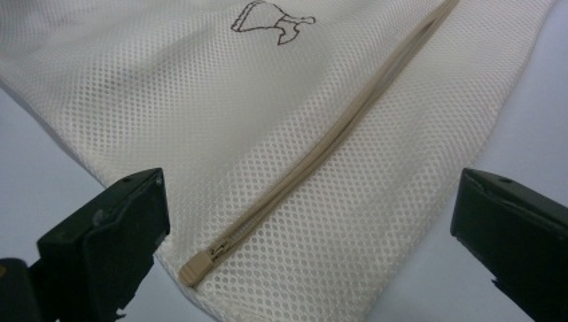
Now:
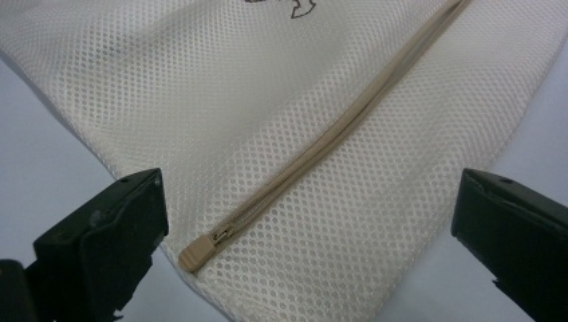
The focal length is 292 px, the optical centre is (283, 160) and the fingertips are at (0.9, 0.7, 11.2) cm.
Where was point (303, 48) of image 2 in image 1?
[289, 72]
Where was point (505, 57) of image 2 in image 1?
[476, 69]
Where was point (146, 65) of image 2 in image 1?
[145, 95]
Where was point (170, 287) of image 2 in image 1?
[172, 302]
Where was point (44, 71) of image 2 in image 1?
[51, 107]
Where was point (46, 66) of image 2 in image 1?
[52, 102]
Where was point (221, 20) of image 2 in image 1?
[213, 50]
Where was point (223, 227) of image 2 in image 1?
[220, 242]
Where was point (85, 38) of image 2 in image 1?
[88, 74]
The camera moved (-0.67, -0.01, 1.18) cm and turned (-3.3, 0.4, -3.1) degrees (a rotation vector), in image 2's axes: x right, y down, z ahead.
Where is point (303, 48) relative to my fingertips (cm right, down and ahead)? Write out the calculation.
In image 1: (289, 72)
Lens distortion: small, but there's too little parallax to triangulate reliably
Depth ≈ 20.6 cm
Right of the camera = (x − centre x) × depth / focal length = (303 − 283) × 20.6 / 292 = 1.4 cm
Down from the camera = (y − centre y) × depth / focal length = (48 − 160) × 20.6 / 292 = -7.9 cm
Offset = (right, down, depth) − fingertips = (1.4, -7.9, 20.6) − (0.9, 0.7, 11.2) = (0.5, -8.6, 9.4) cm
Would the fingertips close on that exact spot? no
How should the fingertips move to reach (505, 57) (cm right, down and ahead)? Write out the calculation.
In image 1: (476, 69)
Lens distortion: small
Without the rotation = (476, 69) rotated by (3.3, -0.4, 3.1) degrees = (482, 61)
Shift in x = 482 − 505 = -23 px
Pixels from centre = 482 − 283 = 199 px
Depth = (focal length × move right − pixels from centre × move ahead) / shift = (292 × (-0.67) − 199 × 1.18) / (-23) = (-195.64 − 234.82) / (-23) = -430.46 / (-23) = 18.7 cm
Right of the camera ≈ 14.4 cm
Down from the camera ≈ -6.7 cm
Offset = (right, down, depth) − fingertips = (14.4, -6.7, 18.7) − (0.9, 0.7, 11.2) = (13.5, -7.4, 7.5) cm
Would the fingertips close on that exact spot? no
